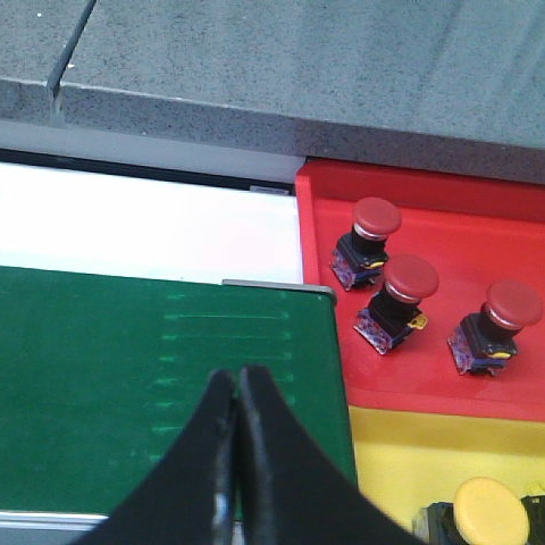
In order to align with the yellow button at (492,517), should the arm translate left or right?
right
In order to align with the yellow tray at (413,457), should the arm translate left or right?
right
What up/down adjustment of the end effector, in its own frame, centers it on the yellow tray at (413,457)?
down by 18.6 cm
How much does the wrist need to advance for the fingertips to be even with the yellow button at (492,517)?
about 12.3 cm
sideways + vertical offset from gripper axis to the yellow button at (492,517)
right by 12.5 cm, down by 14.9 cm
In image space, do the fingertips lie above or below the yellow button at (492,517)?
above
